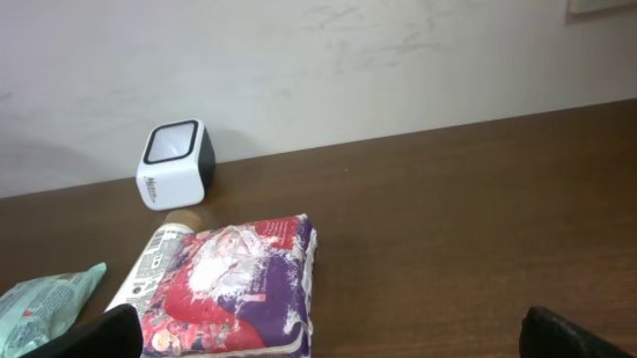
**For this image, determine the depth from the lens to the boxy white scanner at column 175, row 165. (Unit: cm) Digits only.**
51.1

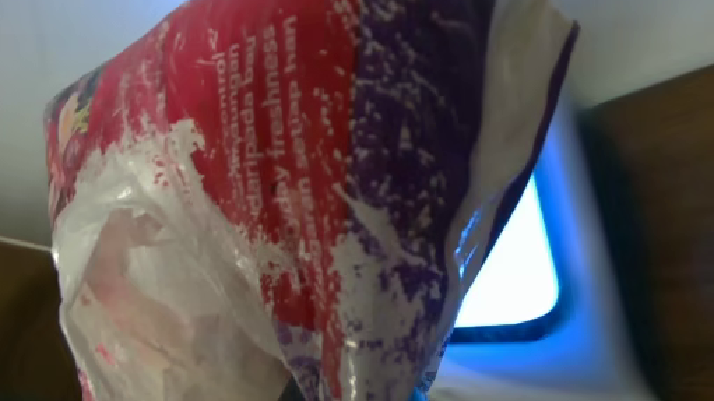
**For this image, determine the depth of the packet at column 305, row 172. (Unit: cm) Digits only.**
6.1

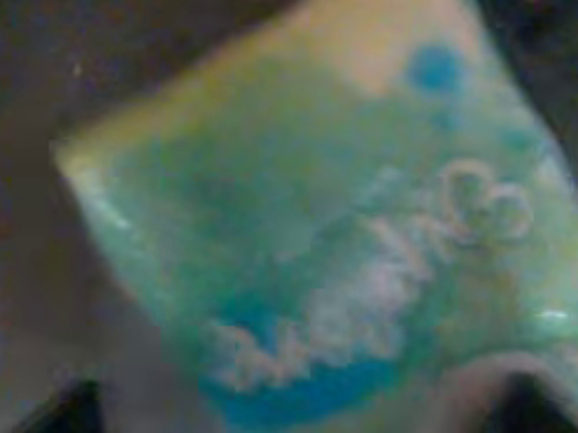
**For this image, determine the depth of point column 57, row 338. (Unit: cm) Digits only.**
11.0

